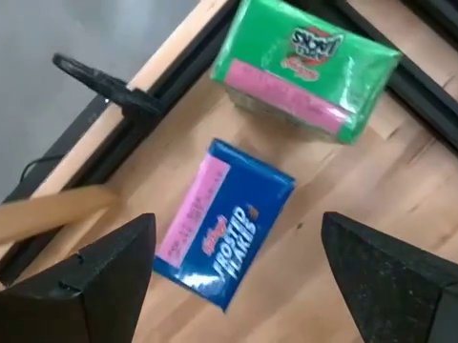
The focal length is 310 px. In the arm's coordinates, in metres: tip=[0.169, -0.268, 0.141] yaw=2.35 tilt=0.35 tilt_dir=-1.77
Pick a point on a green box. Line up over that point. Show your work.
Green box: at (307, 70)
Spot straight below the gripper: (262, 181)
Offset right in the image ≈ 0.024 m
Offset up in the image ≈ 0.060 m
Image right, in the arm's axes = (cos(yaw), sin(yaw)) = (cos(2.35), sin(2.35)) = (-0.703, 0.711)
Image up, in the arm's axes = (-sin(yaw), cos(yaw)) = (-0.711, -0.703)
Move = offset right × image right + offset up × image up = 0.024 × (-0.703, 0.711) + 0.060 × (-0.711, -0.703) = (-0.060, -0.025) m
New position = tip + move = (0.169, -0.268) + (-0.060, -0.025) = (0.109, -0.293) m
Length of the move = √((-0.060)² + (-0.025)²) = 0.065 m
Lined up before moving (within 0.02 m)? 0.065 ≥ 0.02, so no
